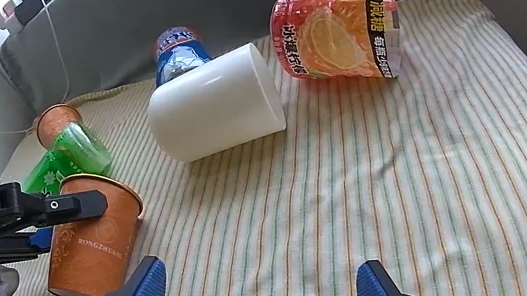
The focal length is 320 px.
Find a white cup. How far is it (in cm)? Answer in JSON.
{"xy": [220, 105], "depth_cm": 22.0}
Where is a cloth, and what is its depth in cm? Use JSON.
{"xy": [458, 172], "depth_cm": 17.2}
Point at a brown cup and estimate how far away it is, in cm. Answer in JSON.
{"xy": [89, 251], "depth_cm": 18.7}
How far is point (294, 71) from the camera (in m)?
0.260
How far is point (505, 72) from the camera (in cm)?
19.7
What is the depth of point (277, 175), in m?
0.232
